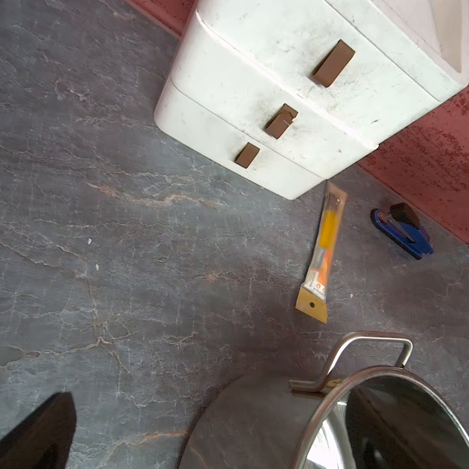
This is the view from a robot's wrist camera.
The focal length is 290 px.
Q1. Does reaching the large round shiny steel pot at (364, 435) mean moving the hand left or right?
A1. Right

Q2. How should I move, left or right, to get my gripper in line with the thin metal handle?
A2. Right

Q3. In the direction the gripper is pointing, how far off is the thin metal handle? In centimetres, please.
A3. Roughly 10 centimetres

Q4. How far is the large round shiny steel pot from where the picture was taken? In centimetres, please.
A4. Roughly 9 centimetres

